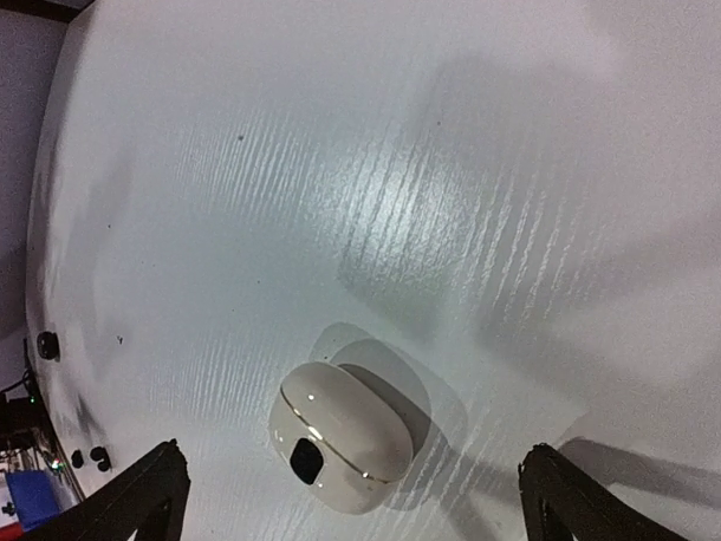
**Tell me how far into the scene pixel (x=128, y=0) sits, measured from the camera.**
Roughly 12.0 inches from the viewpoint.

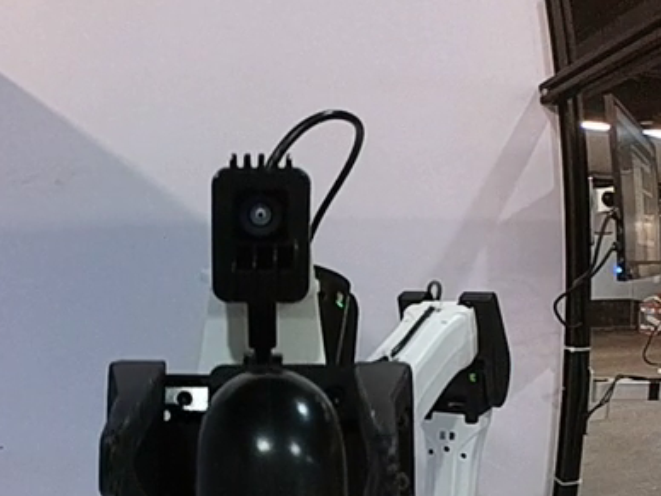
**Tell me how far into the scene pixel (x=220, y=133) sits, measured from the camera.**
Roughly 30.5 inches from the viewpoint.

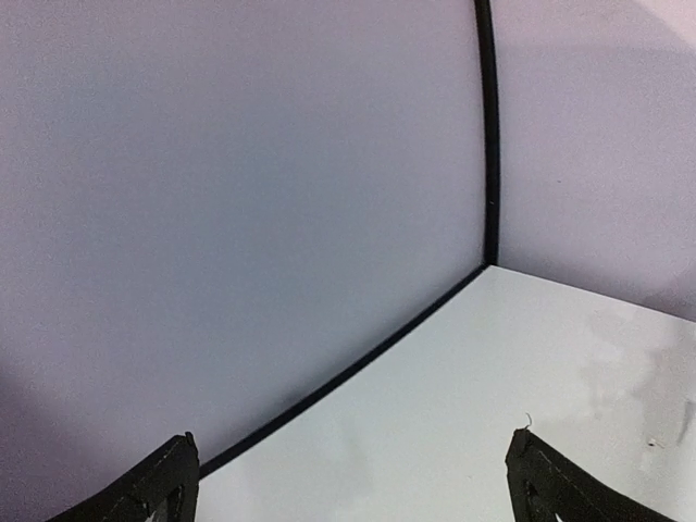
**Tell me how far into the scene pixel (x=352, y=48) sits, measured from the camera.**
Roughly 19.6 inches from the viewpoint.

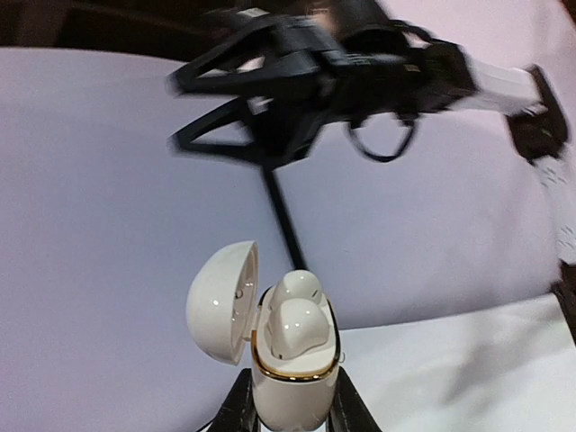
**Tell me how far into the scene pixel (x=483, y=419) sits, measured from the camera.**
Roughly 12.4 inches from the viewpoint.

